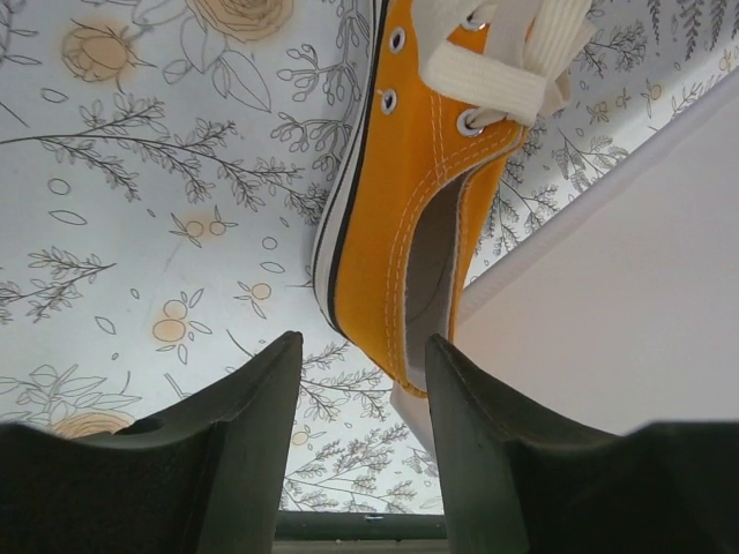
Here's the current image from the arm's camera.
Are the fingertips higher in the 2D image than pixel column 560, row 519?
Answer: yes
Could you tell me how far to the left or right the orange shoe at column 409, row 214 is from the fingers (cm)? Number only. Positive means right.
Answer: 1.6
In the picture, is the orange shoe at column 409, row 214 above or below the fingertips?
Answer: above
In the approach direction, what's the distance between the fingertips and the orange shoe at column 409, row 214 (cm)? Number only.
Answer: 2.8
